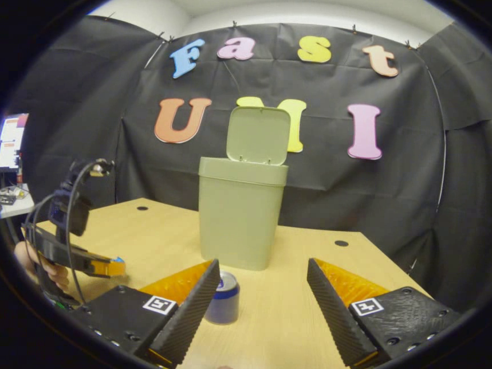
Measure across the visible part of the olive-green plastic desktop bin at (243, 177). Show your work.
Physical size ≈ 18.1 cm
Edges: (199, 180), (282, 192)
Apparent size = √((282 - 199)² + (192 - 180)²) = 84 px
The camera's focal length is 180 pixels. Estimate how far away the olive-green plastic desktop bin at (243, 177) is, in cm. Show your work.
Distance from the camera = focal length · physical size / apparent size = 180 · 18.1 / 84 = 38.8 cm
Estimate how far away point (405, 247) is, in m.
0.70
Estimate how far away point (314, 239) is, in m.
0.66
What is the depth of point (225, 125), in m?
0.85
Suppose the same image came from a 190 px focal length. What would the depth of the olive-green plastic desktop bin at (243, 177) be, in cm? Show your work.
Distance from the camera = focal length · physical size / apparent size = 190 · 18.1 / 84 = 40.9 cm
